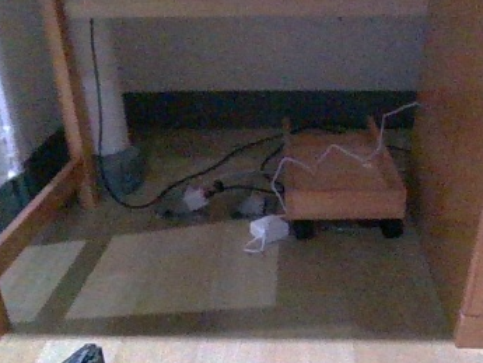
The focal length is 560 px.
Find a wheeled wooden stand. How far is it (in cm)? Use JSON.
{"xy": [380, 192], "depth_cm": 117.3}
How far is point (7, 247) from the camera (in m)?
0.963
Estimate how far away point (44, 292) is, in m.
1.019
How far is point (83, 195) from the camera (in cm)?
127.5
